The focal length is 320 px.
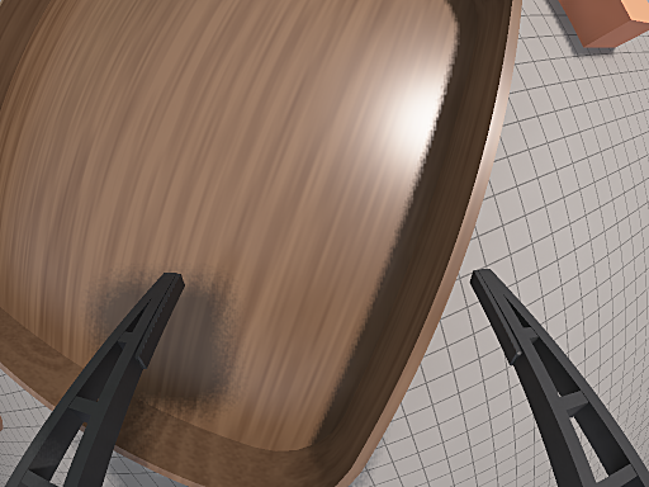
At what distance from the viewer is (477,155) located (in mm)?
78

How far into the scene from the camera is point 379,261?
4.23 inches

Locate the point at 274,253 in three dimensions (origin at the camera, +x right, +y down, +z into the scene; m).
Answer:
(-0.017, 0.003, 0.106)

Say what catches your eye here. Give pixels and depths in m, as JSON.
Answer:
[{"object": "tray", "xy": [257, 206], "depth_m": 0.105}, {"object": "cube", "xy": [600, 25], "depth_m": 0.086}]

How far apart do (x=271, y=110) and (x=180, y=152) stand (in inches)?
1.41

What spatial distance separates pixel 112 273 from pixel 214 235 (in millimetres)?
48

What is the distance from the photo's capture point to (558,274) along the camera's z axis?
11.3cm

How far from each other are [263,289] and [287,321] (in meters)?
0.014

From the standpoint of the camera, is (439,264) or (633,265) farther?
(633,265)

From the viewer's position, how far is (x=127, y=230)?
10.5 centimetres

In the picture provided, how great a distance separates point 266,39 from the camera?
0.100m

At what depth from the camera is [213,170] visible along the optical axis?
10.4cm

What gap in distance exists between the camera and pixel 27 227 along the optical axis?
4.05 inches

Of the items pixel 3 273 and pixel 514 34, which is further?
pixel 3 273

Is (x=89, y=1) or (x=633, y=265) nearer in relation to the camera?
(x=89, y=1)

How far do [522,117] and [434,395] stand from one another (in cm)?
12.1

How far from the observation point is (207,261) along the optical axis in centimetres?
10.6

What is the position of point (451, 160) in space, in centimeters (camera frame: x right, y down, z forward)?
(4.2, -2.7, 9.7)
